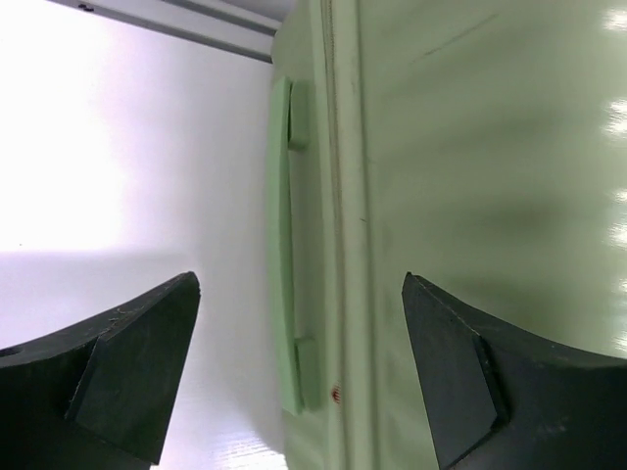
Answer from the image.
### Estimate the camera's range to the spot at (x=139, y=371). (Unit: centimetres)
approximately 10.0 centimetres

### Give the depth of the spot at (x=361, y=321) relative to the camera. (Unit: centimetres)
approximately 21.9 centimetres

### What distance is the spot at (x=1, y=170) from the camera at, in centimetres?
approximately 25.0 centimetres

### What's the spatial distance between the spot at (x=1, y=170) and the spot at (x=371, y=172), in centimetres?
approximately 24.1 centimetres

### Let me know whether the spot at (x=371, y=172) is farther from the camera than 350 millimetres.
no

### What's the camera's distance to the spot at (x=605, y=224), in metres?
approximately 0.125 metres

